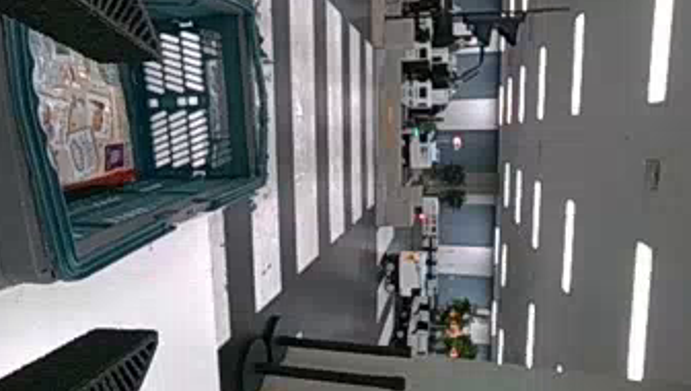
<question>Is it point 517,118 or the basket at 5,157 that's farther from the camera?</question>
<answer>point 517,118</answer>
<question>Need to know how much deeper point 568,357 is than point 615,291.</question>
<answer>148 centimeters</answer>
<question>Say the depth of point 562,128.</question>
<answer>661 centimeters</answer>
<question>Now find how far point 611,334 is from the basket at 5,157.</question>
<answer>521 centimeters</answer>
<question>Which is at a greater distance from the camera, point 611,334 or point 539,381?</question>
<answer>point 611,334</answer>
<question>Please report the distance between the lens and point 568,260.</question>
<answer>603 centimeters</answer>
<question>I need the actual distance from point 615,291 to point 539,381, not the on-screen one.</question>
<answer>213 centimeters</answer>
